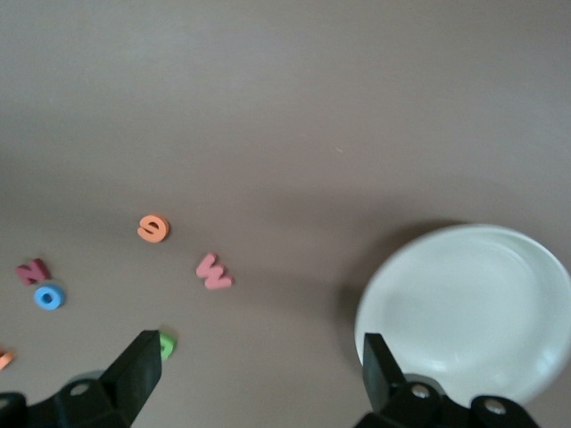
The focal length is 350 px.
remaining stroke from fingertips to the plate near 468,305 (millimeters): 160
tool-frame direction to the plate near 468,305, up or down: down
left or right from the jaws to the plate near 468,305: right
